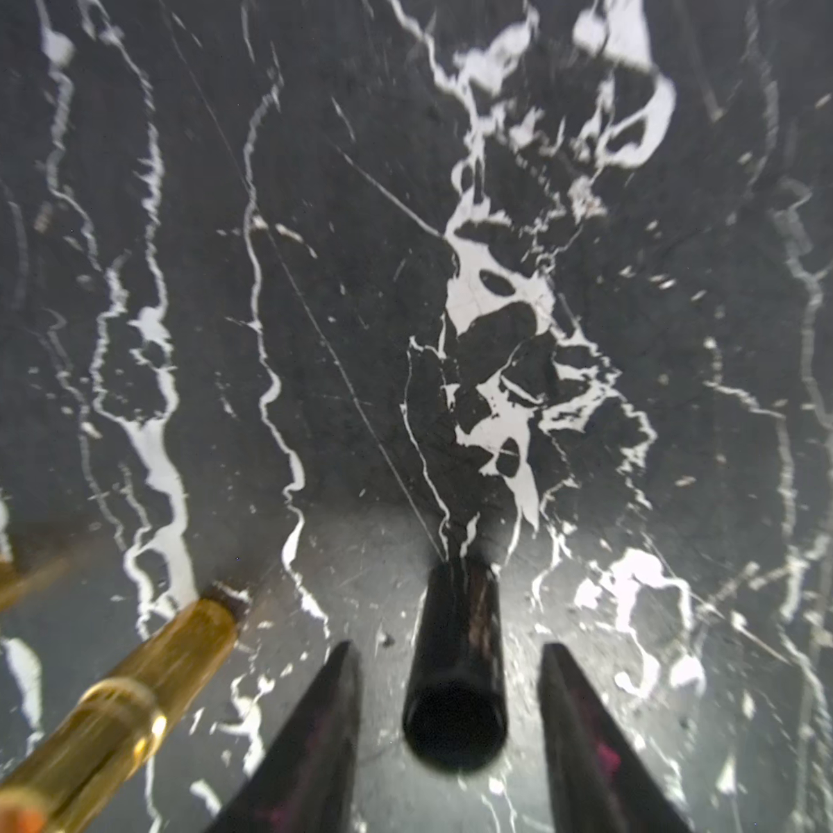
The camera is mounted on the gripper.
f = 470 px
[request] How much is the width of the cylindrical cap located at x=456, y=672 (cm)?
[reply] About 1.9 cm.
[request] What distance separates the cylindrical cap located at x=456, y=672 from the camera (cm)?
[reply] Roughly 8.8 cm from the viewpoint.
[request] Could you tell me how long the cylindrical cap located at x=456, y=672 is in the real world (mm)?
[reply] Around 49 mm, longest side.
